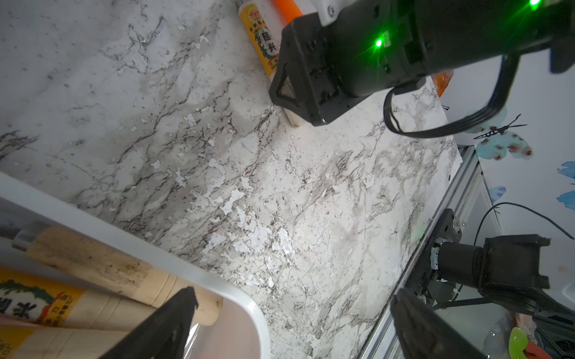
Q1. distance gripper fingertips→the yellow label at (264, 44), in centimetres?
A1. Distance is 22.5 cm.

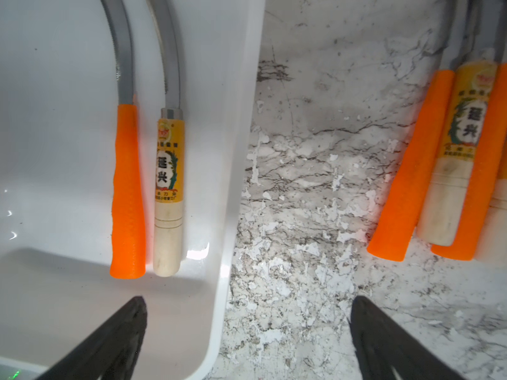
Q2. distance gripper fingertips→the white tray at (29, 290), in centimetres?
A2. Distance is 20.7 cm.

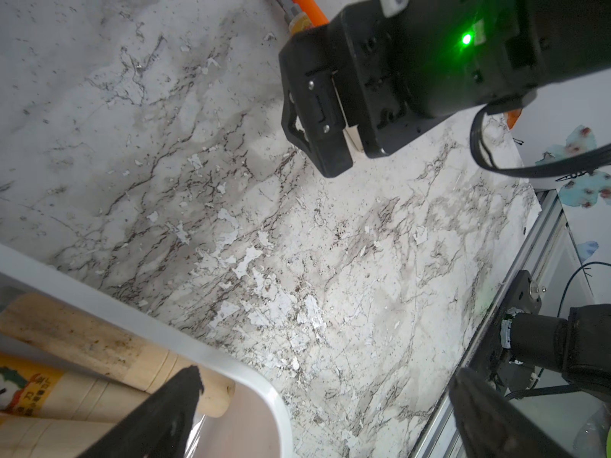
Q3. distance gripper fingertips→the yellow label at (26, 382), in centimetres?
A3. Distance is 15.5 cm.

